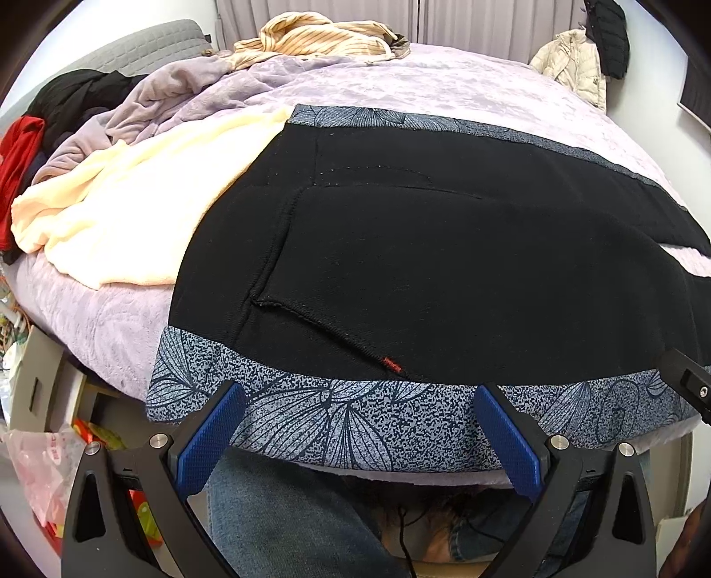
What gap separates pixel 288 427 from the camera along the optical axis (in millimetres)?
118

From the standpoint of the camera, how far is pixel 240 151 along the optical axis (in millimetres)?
252

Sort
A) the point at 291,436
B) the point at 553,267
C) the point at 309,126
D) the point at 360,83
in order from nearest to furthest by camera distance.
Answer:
1. the point at 291,436
2. the point at 553,267
3. the point at 309,126
4. the point at 360,83

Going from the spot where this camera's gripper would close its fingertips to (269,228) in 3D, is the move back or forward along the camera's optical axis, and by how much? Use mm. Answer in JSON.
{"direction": "forward", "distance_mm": 27}

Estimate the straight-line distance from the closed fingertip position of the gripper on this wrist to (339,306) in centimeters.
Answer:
3.5

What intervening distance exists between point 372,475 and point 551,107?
742 millimetres

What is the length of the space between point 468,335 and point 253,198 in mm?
160

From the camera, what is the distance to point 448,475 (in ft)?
0.399

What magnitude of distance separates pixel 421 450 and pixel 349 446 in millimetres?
34

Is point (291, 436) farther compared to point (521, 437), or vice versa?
point (291, 436)

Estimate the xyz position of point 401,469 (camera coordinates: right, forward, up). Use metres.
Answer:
(0.021, 0.115, -0.080)

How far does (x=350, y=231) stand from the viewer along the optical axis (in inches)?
6.02

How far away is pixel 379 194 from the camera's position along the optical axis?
16.9 centimetres

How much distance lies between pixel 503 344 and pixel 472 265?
0.048 metres

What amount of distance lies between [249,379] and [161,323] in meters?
0.090

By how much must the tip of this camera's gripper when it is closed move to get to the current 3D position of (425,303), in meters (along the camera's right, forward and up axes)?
(0.035, 0.007, 0.035)

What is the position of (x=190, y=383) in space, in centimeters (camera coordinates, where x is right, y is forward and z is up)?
(-8.8, 12.1, -4.2)

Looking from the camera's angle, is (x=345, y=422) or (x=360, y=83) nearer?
(x=345, y=422)

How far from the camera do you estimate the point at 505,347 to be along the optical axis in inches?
5.02

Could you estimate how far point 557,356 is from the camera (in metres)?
0.123

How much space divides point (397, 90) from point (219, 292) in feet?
1.538

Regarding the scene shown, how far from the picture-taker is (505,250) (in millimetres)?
151

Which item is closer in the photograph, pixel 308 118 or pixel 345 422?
pixel 345 422

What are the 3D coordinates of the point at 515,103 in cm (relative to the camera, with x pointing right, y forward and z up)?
(30.8, 36.3, 39.1)

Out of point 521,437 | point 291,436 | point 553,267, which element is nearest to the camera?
point 521,437

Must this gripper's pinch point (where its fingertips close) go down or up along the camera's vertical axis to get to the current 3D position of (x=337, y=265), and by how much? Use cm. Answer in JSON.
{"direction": "up", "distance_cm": 5.5}

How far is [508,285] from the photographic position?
0.141m
